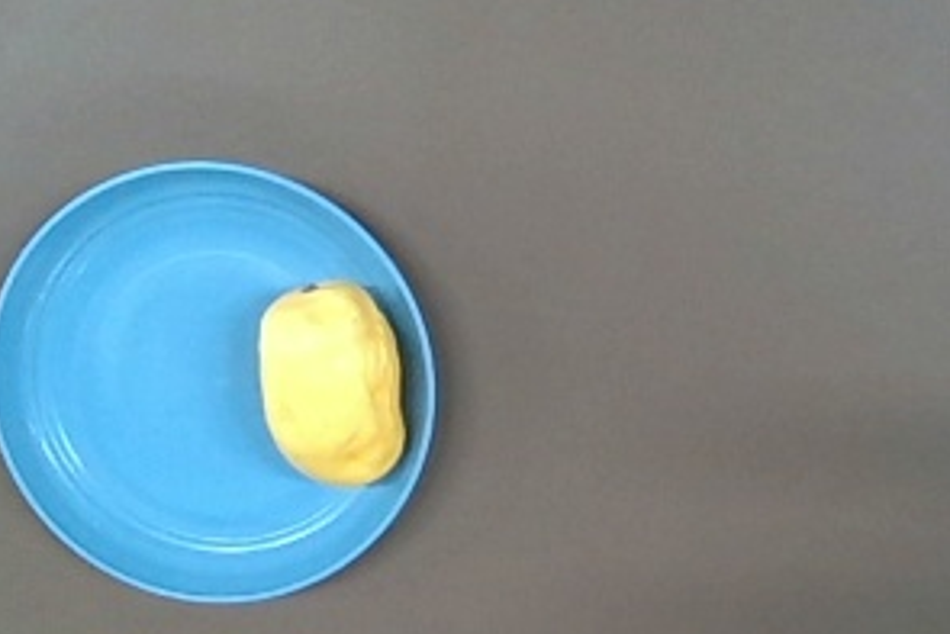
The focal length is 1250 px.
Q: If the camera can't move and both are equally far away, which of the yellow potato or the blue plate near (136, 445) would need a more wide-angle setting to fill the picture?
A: The blue plate
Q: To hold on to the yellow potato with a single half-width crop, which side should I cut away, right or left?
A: Right
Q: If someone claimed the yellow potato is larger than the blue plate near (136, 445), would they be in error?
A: Yes
